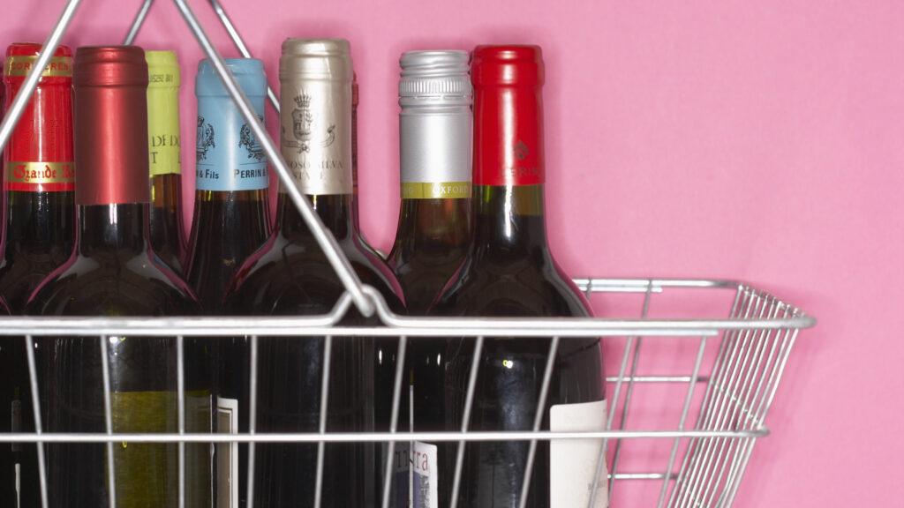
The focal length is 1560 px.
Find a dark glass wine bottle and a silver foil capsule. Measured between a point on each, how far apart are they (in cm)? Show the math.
Dark glass wine bottle: at (433, 173), depth ≈ 67.9 cm
Silver foil capsule: at (435, 124), depth ≈ 66.4 cm
Gap across the image ≈ 2.0 cm
Depth gap = 67.9 − 66.4 = 1.5 cm
Straight-line distance = √(gap across the image² + depth gap²) = √(2.0² + 1.5²) = 2.5 cm
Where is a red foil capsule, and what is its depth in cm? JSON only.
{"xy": [111, 125], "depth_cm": 60.0}
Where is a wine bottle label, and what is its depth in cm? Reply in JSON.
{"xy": [159, 459], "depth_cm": 61.7}
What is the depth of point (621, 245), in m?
0.806
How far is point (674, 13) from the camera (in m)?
0.795
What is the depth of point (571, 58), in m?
0.797
